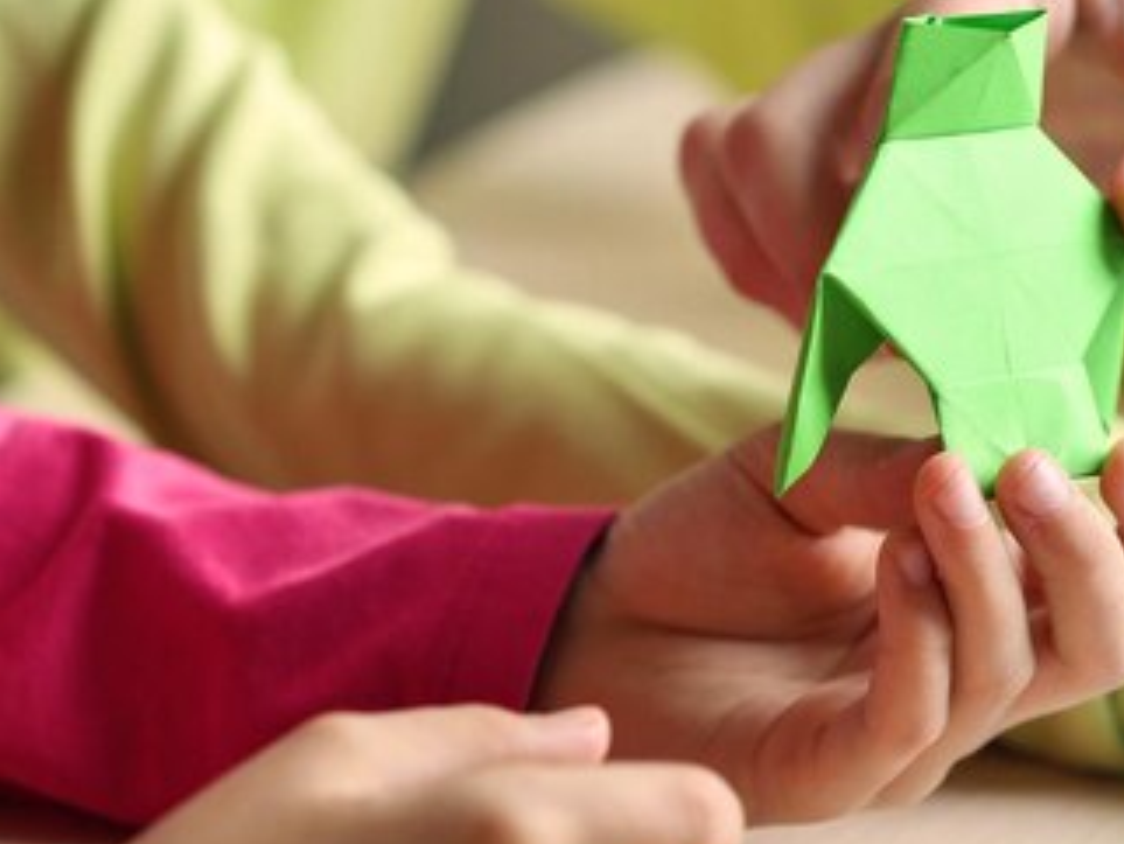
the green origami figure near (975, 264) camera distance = 77.1 cm
